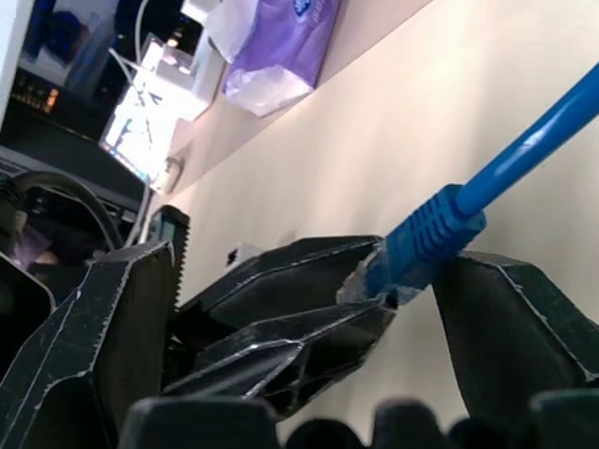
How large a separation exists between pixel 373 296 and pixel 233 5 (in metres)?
0.366

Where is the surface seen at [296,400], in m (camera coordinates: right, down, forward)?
(-0.001, 0.037, 0.111)

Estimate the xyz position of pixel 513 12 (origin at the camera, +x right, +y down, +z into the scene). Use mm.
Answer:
(91, -91, 236)

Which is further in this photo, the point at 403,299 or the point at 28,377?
the point at 403,299

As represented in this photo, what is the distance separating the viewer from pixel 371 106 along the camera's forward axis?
308 mm

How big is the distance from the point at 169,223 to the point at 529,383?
4.77 inches

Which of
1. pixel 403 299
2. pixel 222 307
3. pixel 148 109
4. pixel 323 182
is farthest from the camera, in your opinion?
pixel 148 109

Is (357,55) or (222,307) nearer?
(222,307)

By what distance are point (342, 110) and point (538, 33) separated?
0.445ft

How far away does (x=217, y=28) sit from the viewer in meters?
0.399

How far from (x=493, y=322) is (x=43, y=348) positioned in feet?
0.213

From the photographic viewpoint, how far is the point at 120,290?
74mm

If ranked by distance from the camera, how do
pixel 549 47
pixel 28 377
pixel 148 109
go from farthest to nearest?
pixel 148 109, pixel 549 47, pixel 28 377

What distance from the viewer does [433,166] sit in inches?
9.45

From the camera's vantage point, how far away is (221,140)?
0.524 m

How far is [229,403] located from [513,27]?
22.5 centimetres

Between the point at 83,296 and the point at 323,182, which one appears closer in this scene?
the point at 83,296

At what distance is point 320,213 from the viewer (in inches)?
12.11

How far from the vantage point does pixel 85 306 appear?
0.227 ft

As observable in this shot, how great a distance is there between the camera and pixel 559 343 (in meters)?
0.067

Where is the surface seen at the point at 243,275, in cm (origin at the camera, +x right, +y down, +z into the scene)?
(-1.5, 1.4, 13.9)

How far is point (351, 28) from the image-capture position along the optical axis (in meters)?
0.369

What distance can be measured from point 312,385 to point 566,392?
0.056 m
